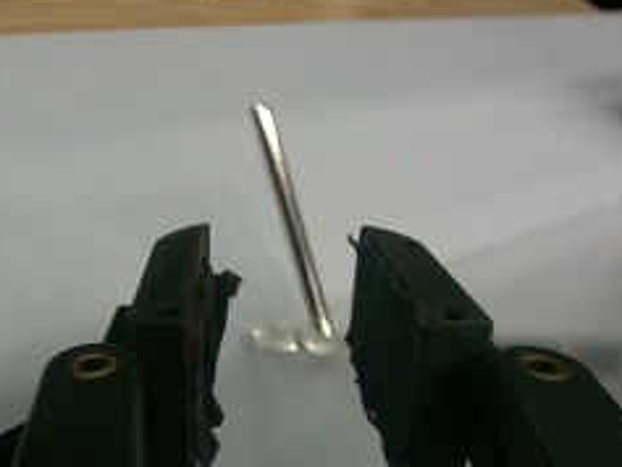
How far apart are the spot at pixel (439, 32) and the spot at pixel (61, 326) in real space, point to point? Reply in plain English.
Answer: That's roughly 33.2 centimeters.
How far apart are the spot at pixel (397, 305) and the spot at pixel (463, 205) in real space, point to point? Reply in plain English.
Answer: That's roughly 19.0 centimeters.
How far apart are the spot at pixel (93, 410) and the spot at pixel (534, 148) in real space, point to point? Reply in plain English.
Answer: That's roughly 30.9 centimeters.
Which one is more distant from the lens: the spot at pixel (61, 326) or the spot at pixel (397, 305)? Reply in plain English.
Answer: The spot at pixel (61, 326) is deeper.
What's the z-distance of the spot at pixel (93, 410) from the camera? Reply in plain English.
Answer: The depth is 5.9 centimeters.
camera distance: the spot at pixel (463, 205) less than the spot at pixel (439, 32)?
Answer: yes
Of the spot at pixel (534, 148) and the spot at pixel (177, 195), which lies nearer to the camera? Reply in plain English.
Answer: It's the spot at pixel (177, 195).
